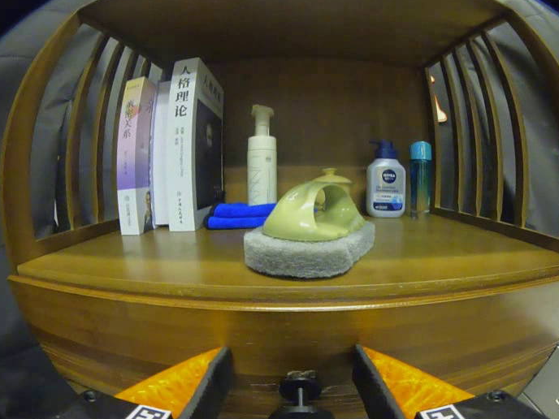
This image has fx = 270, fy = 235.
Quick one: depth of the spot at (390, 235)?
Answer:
25.6 cm
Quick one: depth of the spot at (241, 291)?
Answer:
13.5 cm
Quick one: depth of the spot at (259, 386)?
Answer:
12.5 cm
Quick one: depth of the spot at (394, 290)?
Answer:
12.9 cm
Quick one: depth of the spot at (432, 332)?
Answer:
11.8 cm
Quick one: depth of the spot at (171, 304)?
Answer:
12.8 cm
